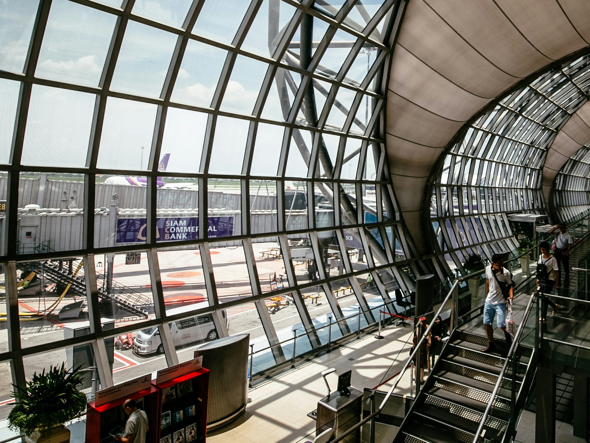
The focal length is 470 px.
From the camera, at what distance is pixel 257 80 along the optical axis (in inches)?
547

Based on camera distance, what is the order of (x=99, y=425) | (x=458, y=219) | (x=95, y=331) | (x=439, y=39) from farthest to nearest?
(x=458, y=219), (x=439, y=39), (x=95, y=331), (x=99, y=425)

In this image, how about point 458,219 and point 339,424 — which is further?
point 458,219

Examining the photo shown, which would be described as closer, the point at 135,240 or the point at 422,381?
the point at 422,381

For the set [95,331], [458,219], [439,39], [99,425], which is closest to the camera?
[99,425]

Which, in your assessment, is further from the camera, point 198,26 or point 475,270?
point 475,270

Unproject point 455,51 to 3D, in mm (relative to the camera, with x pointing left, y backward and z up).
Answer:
(-6029, -16064, 6378)

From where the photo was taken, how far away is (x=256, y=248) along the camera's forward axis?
50.3 ft

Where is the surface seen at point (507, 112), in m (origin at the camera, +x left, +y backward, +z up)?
(-14.24, -28.34, 7.25)

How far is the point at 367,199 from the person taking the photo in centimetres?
2046

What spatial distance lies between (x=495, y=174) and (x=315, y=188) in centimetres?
2306

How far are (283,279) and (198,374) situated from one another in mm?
5096

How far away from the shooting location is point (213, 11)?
1161 cm

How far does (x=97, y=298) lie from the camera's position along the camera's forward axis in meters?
11.7

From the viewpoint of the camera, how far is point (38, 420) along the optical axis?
30.2ft

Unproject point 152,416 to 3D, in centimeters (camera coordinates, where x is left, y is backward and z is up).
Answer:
(240, -998, -348)

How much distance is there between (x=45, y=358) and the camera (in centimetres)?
1129

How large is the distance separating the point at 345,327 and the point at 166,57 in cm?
985

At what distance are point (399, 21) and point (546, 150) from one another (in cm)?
3238

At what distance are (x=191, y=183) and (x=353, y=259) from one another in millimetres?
7156

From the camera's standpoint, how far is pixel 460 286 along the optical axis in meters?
10.8

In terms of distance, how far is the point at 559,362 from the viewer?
7996 mm

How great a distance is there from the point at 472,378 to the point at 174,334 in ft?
23.9
